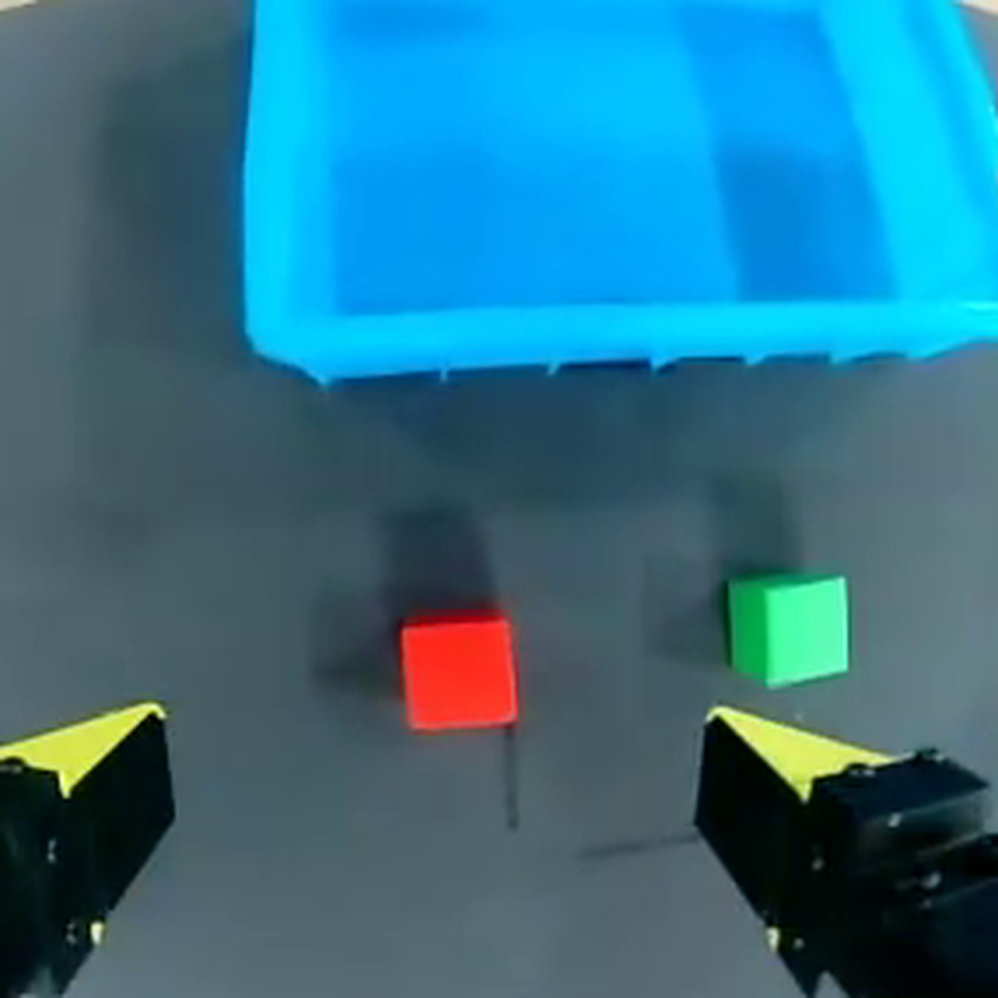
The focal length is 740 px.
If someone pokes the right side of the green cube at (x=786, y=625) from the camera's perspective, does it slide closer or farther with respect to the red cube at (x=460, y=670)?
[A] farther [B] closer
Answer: [B]
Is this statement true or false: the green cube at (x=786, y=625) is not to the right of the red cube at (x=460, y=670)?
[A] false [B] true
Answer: [A]
